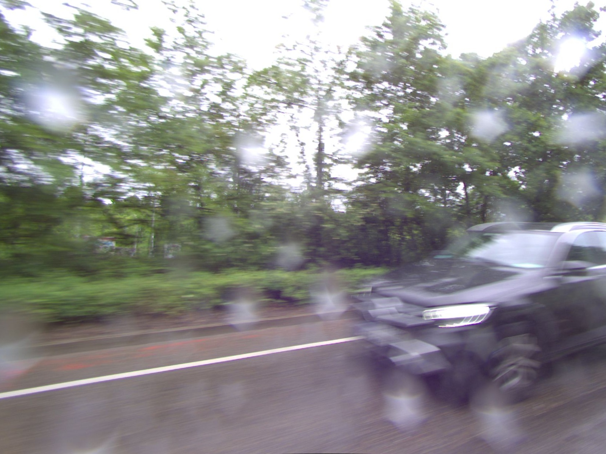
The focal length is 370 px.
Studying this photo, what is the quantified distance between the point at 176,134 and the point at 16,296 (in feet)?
14.6

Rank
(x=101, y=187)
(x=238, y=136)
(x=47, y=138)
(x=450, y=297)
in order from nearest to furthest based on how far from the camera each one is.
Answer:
(x=450, y=297) → (x=47, y=138) → (x=238, y=136) → (x=101, y=187)

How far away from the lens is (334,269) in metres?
7.59

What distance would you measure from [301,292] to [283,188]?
237 cm

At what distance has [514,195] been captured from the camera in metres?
9.63

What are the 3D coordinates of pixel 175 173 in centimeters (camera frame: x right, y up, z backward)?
(-230, 93, -692)

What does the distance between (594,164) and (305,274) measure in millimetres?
7912

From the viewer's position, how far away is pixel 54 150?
599 cm

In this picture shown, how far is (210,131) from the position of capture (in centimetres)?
793

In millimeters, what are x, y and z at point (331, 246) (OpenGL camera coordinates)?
(636, -422, -8149)

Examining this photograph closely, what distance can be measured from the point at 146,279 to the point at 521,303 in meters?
5.15

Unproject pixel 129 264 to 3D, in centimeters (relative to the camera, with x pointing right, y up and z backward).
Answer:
(-289, -60, -645)

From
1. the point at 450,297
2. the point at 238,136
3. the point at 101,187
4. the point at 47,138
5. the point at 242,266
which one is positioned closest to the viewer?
the point at 450,297

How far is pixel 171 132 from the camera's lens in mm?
7788

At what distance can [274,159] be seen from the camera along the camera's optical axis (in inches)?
347

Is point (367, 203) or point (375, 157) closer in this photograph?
point (367, 203)

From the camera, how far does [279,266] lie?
24.1ft

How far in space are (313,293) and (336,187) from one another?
3.99 metres

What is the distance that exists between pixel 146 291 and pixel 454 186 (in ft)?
38.1

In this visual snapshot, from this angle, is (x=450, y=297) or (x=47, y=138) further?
(x=47, y=138)

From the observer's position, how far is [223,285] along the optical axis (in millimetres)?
6191

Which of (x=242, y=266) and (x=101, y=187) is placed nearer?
(x=242, y=266)

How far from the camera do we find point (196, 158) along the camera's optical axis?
8.93 metres
